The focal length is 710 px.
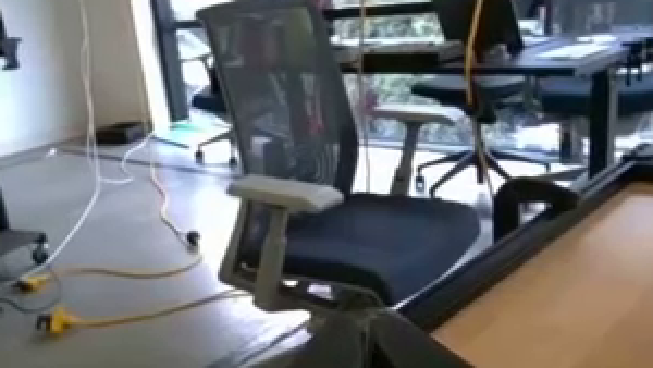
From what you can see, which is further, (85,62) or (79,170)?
(85,62)

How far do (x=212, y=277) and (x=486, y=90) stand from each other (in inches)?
48.47

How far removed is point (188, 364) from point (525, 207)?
5.108 ft

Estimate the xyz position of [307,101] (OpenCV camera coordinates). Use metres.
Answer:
(-0.053, -0.220, 1.920)

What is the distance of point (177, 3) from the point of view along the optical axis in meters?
4.863

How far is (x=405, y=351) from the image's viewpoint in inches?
3.55

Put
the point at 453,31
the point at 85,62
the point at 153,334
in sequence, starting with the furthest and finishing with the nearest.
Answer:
the point at 85,62 → the point at 453,31 → the point at 153,334

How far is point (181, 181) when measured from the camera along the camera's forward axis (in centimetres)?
404.7

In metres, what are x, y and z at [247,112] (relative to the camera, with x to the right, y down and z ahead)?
(-0.207, -0.182, 1.819)

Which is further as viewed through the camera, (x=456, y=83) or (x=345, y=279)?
(x=456, y=83)

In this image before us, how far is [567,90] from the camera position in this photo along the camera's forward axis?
2.717 meters

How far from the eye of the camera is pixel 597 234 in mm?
663

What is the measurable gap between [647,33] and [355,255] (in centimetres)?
193.9

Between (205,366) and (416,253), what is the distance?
2.792 feet

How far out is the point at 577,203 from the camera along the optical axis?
686 millimetres

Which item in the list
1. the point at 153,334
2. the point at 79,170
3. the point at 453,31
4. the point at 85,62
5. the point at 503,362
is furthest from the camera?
the point at 85,62

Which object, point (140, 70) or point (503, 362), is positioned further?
point (140, 70)

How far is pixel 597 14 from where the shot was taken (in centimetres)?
315.3

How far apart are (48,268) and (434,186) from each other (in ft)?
5.362

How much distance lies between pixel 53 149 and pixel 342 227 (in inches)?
153.70

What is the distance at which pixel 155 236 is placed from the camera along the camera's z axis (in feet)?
10.519

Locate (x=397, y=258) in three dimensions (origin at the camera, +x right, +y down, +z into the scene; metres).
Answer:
(0.149, 0.160, 1.508)

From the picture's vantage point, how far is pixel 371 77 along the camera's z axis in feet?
9.308
